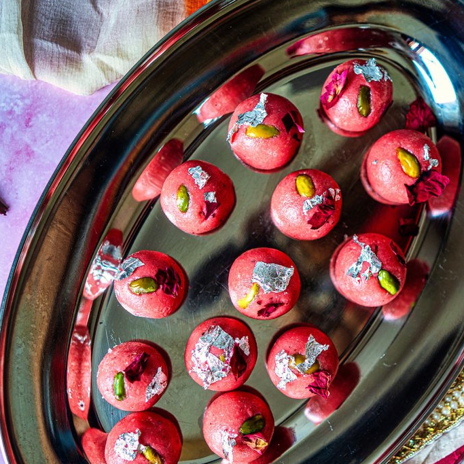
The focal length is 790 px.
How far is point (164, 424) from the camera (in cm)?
28.8
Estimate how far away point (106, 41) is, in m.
0.311
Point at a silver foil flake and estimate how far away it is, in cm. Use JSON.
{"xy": [251, 116], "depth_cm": 27.7}
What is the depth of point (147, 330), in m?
0.295
